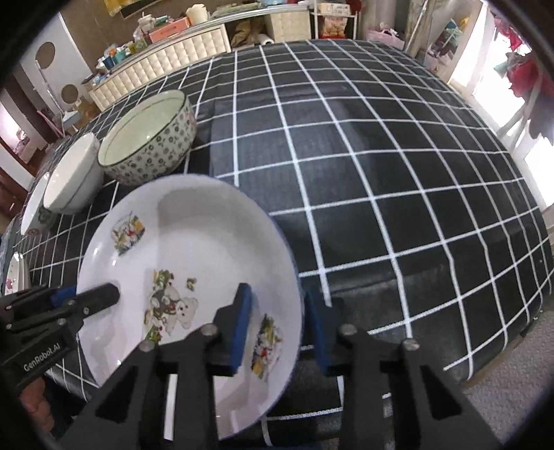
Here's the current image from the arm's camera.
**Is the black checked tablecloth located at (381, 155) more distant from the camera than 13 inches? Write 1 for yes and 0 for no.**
0

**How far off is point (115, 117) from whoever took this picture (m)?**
0.29 metres

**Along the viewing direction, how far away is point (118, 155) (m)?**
0.16 metres

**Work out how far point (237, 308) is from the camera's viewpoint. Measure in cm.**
9 centimetres

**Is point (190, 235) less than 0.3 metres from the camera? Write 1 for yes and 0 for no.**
1

